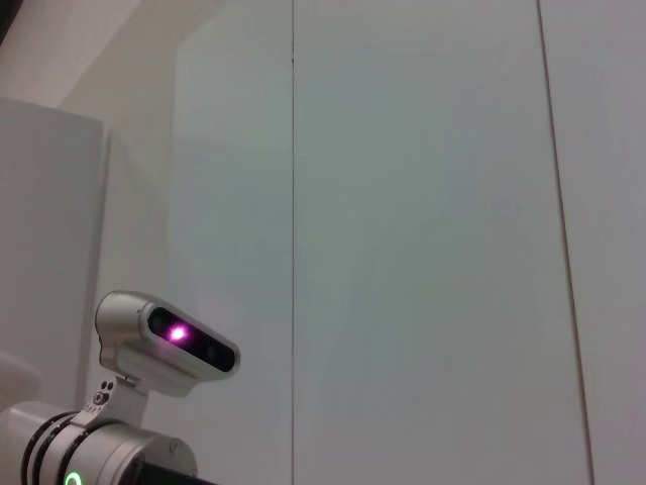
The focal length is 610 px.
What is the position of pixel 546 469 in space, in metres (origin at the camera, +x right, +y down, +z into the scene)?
(0.169, 0.175, 0.480)

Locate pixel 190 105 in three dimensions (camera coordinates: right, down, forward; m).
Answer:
(-0.245, -0.244, 1.077)

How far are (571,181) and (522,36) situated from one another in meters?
0.147

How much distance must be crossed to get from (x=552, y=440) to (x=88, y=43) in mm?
1521

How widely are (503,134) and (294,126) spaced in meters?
0.338

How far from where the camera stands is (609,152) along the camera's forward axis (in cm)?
47.5

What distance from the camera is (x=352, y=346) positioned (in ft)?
2.217

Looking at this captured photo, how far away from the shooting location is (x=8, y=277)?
1245 mm

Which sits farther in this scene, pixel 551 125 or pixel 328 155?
pixel 328 155

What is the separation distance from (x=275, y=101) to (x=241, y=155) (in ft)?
0.337

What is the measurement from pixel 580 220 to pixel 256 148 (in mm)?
516

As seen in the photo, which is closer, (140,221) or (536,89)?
(536,89)

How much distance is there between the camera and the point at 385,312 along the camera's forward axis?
64.3cm

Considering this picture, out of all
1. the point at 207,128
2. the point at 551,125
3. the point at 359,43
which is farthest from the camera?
the point at 207,128

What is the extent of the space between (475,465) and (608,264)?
20.5 centimetres

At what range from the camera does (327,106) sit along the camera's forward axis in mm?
764

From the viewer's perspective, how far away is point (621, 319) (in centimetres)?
45.1

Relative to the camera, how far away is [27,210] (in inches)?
50.96

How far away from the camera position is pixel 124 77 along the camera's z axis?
1.352m

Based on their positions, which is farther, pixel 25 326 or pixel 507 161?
pixel 25 326

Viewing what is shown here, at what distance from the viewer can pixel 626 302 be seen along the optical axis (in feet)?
1.476

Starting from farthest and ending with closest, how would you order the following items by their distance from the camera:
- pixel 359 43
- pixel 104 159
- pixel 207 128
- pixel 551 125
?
pixel 104 159 → pixel 207 128 → pixel 359 43 → pixel 551 125

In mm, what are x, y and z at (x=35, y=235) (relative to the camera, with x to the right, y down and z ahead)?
(-616, -19, 1292)
